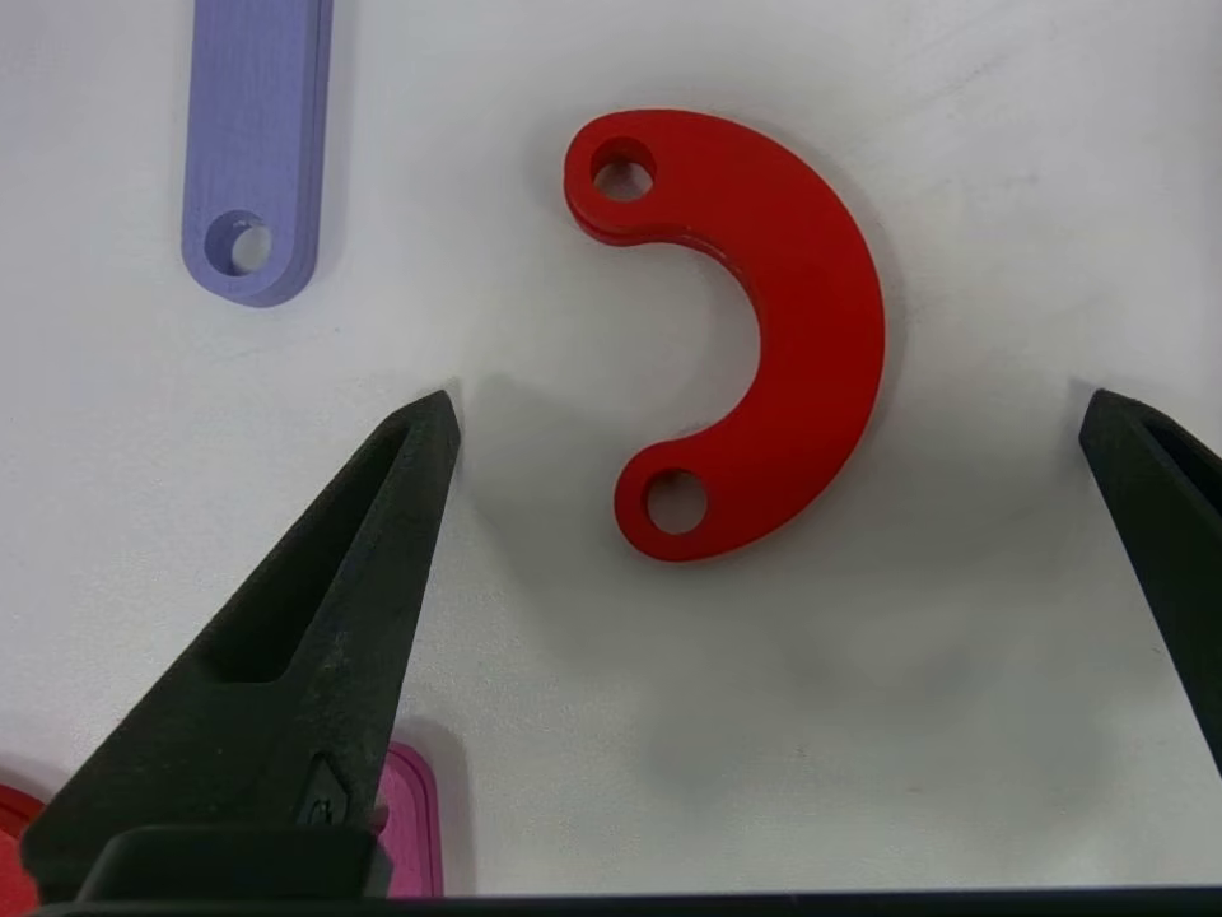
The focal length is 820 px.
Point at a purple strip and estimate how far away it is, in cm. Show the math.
Location: (251, 153)
Opposite edges: (186, 148), (323, 155)
Apparent span = √((323 − 186)² + (155 − 148)²) = 137 px
Real span ≈ 2.0 cm
Depth = focal length × real span / apparent span = 820 × 2.0 / 137 = 12.0 cm
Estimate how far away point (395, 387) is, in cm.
12.8
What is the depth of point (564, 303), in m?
0.13
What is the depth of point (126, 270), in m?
0.13
